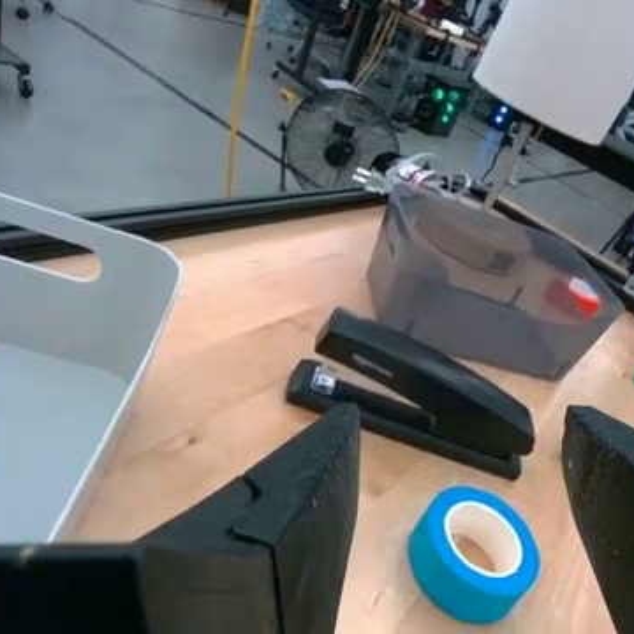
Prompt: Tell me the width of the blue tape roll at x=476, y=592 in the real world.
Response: 5.7 centimeters

